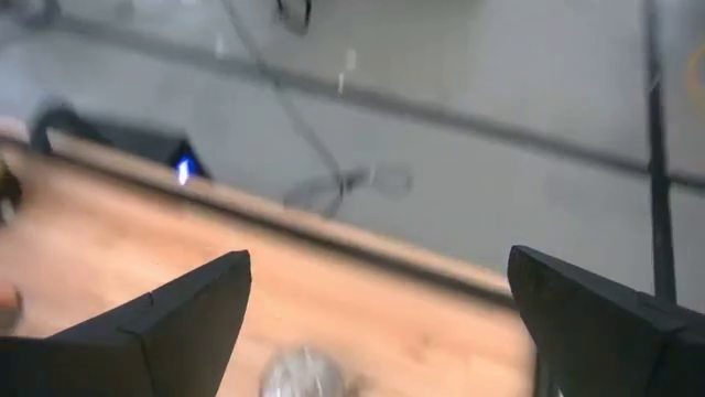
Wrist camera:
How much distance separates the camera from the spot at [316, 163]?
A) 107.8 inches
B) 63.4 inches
B
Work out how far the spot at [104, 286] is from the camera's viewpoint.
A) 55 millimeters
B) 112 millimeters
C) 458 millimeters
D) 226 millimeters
C
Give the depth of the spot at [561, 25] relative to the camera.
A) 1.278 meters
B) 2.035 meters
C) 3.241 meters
B
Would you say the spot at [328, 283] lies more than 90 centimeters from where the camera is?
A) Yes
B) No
B
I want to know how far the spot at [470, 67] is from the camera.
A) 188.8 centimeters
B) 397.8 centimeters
A
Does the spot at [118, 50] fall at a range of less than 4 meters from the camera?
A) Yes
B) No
A
